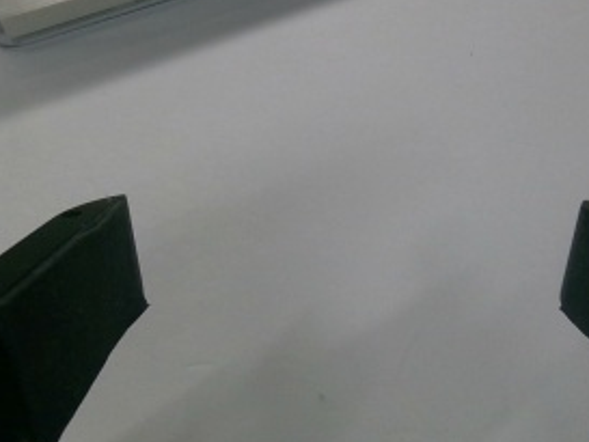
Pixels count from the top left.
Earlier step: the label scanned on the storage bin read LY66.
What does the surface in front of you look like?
Plain, pale grey-white surface
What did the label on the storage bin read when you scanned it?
LY66
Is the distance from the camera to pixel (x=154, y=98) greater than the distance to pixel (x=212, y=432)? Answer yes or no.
yes
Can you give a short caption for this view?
Open dark gripper over a pale surface
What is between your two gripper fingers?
Nothing, just the bare surface
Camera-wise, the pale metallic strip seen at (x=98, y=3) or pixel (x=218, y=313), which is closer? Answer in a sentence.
Weighing the pale metallic strip seen at (x=98, y=3) against pixel (x=218, y=313) for camera distance, the nearer is pixel (x=218, y=313).
